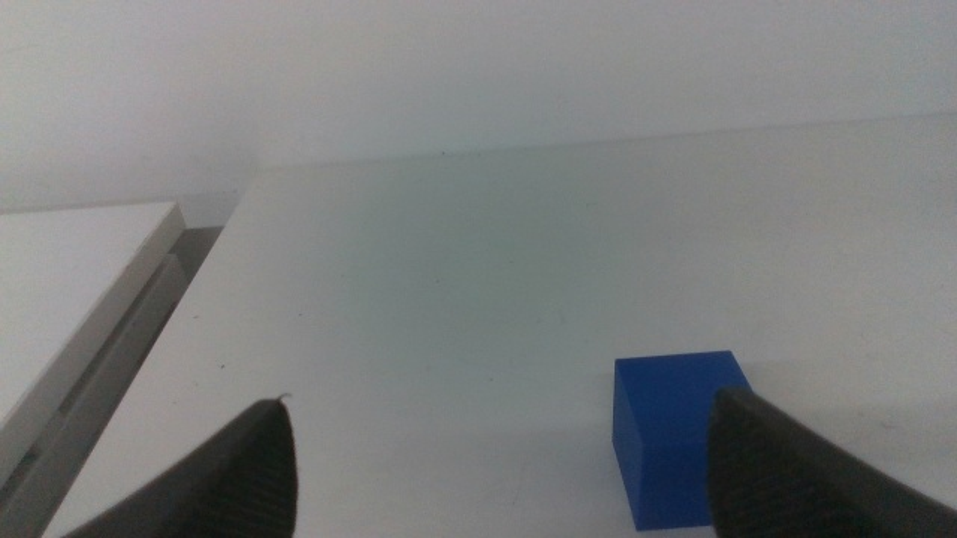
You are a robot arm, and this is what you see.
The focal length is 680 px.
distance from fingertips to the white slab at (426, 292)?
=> About 32.8 centimetres
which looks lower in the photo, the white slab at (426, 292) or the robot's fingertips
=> The robot's fingertips
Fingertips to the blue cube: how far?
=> About 17.5 centimetres
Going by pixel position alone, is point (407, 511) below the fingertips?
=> Yes
